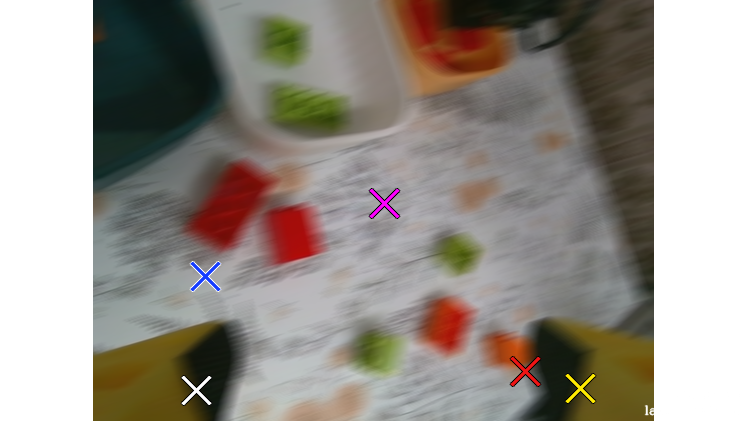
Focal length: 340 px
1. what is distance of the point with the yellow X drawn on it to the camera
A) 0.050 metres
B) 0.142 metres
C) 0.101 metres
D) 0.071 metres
D
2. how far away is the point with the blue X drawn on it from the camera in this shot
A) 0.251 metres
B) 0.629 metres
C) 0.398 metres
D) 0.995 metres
A
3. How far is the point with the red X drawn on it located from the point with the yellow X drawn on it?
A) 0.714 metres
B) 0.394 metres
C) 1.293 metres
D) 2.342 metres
B
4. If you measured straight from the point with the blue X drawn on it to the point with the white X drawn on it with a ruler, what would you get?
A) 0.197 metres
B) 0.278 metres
A
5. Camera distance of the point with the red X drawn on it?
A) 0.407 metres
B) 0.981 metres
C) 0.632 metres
A
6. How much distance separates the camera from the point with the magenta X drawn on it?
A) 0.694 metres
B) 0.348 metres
B
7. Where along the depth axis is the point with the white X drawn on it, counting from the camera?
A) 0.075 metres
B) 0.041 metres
A
